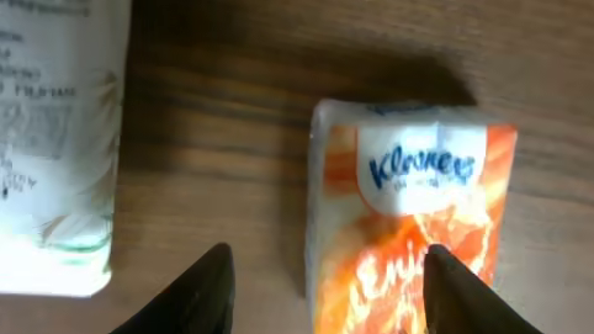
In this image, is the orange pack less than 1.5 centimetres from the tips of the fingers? no
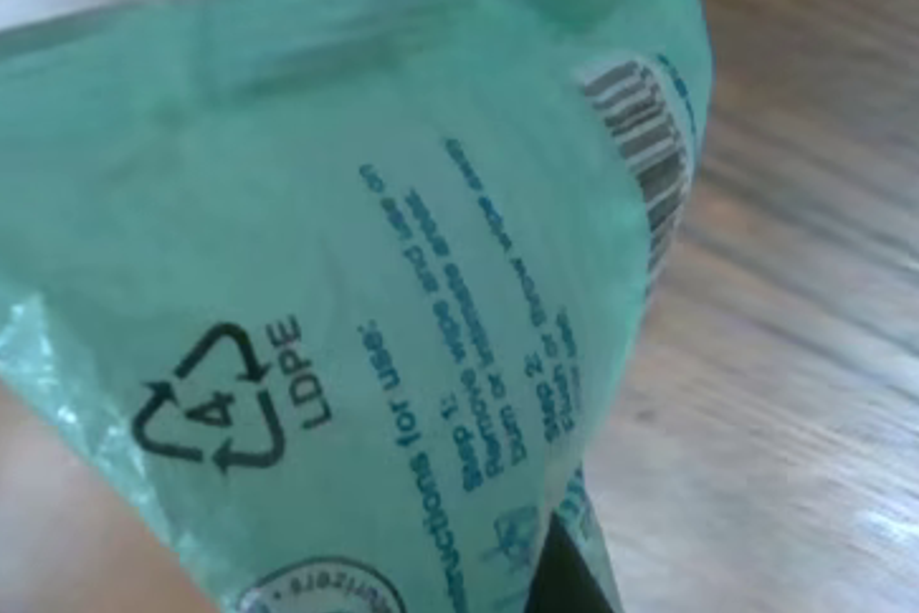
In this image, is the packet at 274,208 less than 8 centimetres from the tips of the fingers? yes
